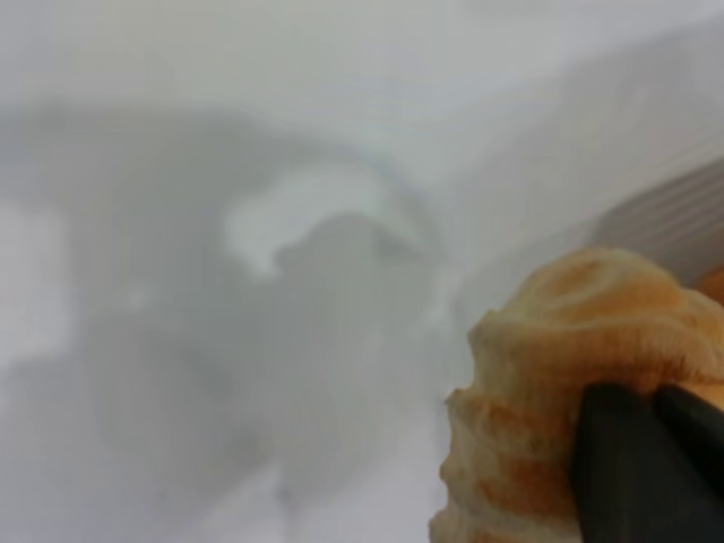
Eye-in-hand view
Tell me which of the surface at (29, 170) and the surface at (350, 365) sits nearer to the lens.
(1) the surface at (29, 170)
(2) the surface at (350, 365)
1
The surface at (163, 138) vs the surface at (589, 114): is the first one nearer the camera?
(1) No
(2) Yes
2
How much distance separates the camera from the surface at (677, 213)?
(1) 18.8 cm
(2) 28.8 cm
2
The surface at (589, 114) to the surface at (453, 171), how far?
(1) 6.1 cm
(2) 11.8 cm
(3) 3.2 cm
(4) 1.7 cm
1
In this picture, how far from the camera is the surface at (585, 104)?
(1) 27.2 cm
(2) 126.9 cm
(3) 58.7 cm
1
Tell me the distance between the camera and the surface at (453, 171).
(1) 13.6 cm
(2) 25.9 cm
2
